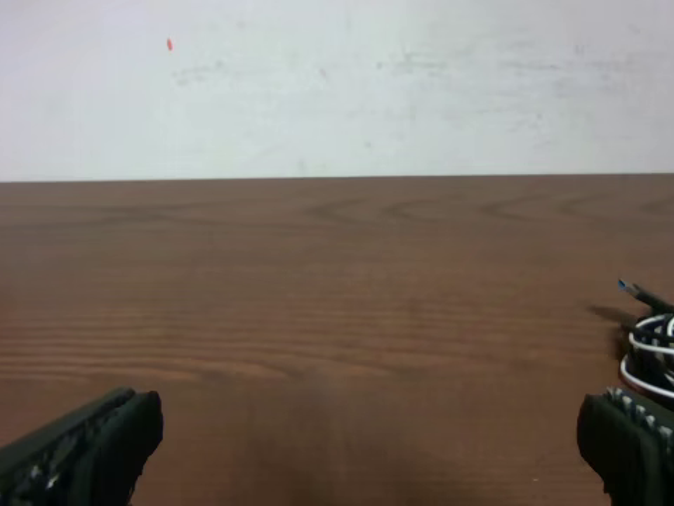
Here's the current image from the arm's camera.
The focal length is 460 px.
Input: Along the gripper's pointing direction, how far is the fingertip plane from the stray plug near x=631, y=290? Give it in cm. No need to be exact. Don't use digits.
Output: twenty-five centimetres
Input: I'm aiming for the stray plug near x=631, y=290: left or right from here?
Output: right
